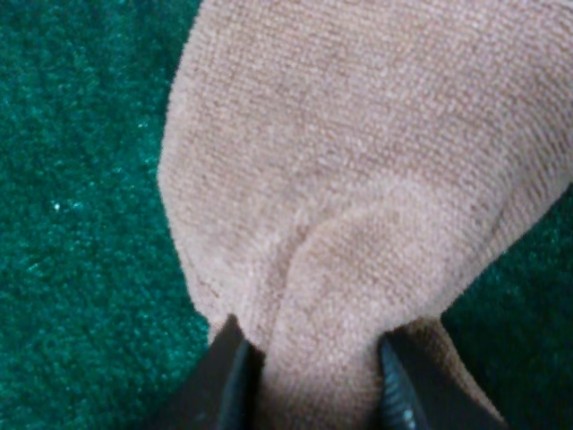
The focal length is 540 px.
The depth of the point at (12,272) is 0.14 m.
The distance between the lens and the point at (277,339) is 0.10 m.
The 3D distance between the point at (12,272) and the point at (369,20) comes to 0.10 m.
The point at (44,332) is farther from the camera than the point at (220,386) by 0.04 m.
